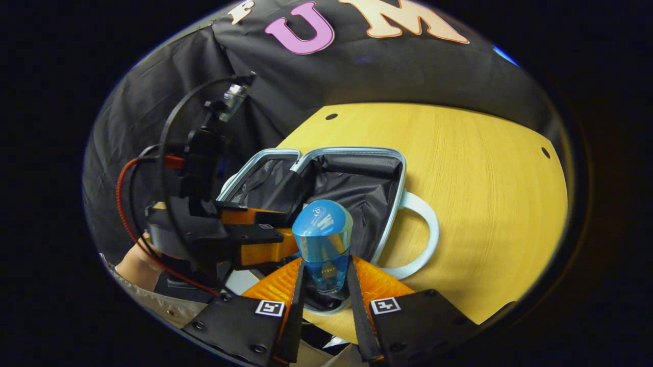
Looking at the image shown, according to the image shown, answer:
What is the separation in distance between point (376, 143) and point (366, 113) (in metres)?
0.22

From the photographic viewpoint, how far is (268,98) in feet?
2.45

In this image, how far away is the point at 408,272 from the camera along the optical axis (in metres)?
0.20

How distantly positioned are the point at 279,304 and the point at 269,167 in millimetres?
434

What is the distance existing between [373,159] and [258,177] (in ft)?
1.03

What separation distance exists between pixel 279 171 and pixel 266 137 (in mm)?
634

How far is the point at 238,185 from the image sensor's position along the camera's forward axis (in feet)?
1.39

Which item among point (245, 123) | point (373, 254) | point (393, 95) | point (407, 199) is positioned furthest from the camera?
point (245, 123)

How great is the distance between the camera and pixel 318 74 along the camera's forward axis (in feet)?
1.76

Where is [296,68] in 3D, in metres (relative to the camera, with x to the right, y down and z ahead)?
(-0.134, -0.608, 0.532)

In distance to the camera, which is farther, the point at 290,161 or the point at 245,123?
the point at 245,123

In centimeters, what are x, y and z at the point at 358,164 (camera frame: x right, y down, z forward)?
(6.8, -5.8, 34.3)

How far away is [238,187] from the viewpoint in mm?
423

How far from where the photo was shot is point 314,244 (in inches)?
3.91

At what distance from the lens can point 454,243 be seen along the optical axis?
21.1cm

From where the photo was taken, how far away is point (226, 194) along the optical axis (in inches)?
16.10

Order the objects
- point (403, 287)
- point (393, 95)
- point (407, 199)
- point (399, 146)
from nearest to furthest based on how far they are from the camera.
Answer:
point (403, 287)
point (407, 199)
point (399, 146)
point (393, 95)

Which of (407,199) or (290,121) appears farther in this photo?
(290,121)

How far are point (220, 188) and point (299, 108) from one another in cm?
78.9

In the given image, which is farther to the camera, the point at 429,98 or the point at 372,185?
the point at 429,98

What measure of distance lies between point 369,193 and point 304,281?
0.26 meters

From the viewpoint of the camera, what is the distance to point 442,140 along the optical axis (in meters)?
0.35

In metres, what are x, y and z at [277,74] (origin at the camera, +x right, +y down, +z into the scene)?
(-0.243, -0.634, 0.592)
